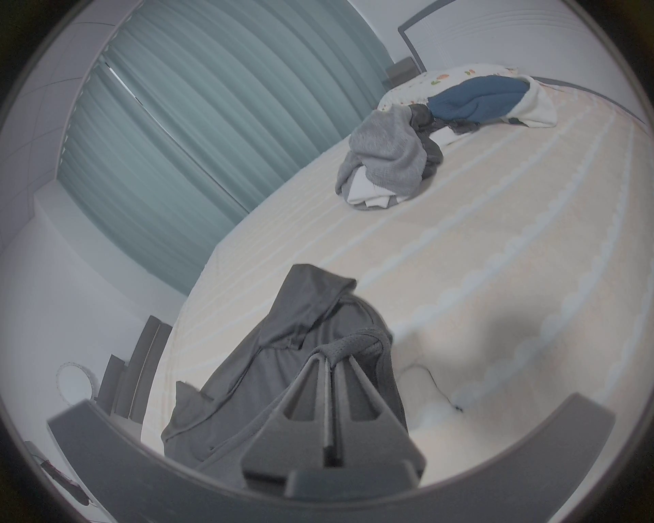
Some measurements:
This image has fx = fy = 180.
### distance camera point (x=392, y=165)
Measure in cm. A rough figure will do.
23 cm.

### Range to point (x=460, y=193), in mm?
196 mm.

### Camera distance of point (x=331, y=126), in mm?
1122 mm.

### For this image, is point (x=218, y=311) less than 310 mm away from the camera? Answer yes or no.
No.

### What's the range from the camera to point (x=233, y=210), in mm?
1435 mm.

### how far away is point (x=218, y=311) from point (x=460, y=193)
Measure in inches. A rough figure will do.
23 in.

